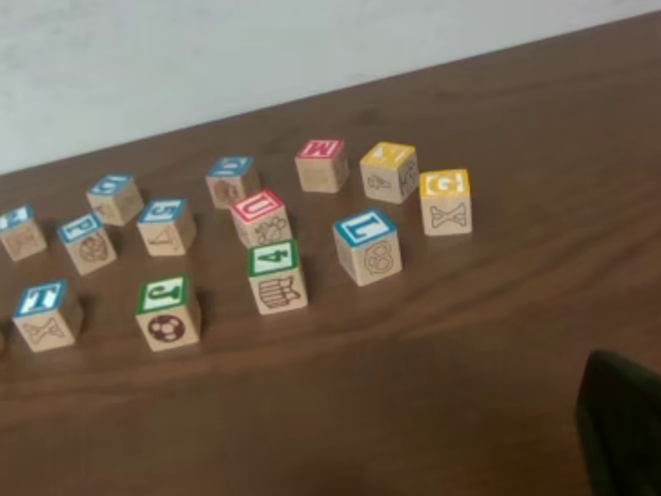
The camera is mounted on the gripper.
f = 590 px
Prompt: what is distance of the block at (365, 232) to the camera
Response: about 0.351 meters

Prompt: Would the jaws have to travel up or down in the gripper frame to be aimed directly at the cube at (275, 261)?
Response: down

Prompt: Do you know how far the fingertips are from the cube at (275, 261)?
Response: about 0.253 meters

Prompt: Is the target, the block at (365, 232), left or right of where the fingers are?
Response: right

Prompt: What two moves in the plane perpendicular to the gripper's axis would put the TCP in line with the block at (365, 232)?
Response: right 0.058 meters / down 0.090 meters

